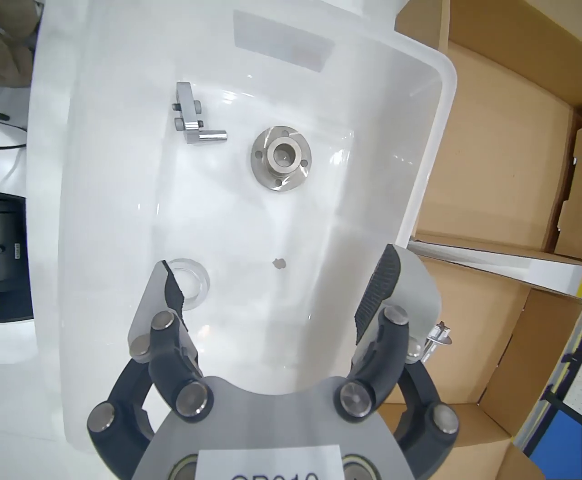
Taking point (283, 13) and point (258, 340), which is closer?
point (283, 13)

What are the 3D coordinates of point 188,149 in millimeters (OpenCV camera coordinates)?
(-84, -84, 197)

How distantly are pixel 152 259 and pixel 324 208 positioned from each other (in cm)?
17.6

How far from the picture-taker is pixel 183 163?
19.9cm

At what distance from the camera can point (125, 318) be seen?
21.5 centimetres

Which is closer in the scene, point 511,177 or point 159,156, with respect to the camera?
point 159,156

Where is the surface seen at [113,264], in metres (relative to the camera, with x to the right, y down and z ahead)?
(-0.157, 0.021, 0.205)

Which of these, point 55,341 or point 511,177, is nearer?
point 55,341

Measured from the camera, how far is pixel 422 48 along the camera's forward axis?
111mm

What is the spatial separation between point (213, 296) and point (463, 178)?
0.313 meters

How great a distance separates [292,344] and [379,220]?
16.5cm

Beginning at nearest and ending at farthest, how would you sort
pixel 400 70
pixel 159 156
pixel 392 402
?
pixel 400 70 < pixel 159 156 < pixel 392 402

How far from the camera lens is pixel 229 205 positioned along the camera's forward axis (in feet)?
0.696

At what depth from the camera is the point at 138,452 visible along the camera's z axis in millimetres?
60

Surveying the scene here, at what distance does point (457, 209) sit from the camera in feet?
0.807

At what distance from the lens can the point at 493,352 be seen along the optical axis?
297 millimetres

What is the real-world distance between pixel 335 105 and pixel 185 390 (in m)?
0.226

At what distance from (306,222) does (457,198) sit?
0.611ft

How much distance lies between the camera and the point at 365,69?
5.32 inches

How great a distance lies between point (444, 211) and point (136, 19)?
0.323 meters

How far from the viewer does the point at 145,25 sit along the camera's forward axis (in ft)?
0.411

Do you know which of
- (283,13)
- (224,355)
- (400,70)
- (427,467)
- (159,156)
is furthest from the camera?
(224,355)

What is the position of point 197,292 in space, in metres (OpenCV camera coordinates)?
(-0.084, 0.052, 0.223)
